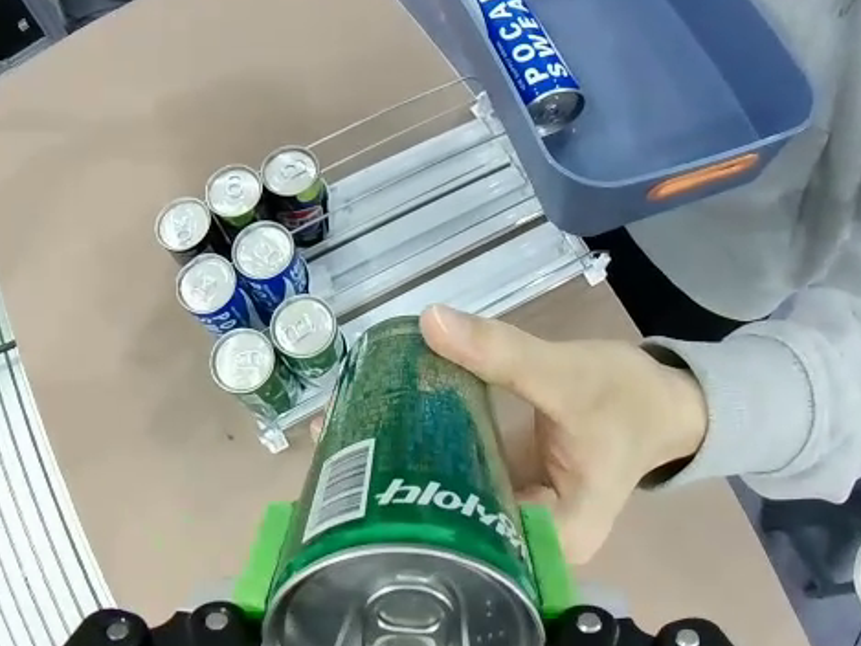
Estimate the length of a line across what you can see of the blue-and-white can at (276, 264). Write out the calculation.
Real size ~ 4.9 cm
Endpoints: (244, 281), (298, 253)
Size in the image = sqrt((298 - 244)**2 + (281 - 253)**2) = 61 px
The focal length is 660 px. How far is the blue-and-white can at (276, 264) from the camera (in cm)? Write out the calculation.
Distance from the camera = focal length * real size / size in the image = 660 * 4.9 / 61 = 53.0 cm
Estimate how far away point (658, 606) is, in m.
0.58
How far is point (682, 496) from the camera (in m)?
0.60
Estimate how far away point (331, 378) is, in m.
0.60
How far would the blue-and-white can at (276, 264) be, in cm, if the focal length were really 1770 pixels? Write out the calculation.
Distance from the camera = focal length * real size / size in the image = 1770 * 4.9 / 61 = 142.2 cm
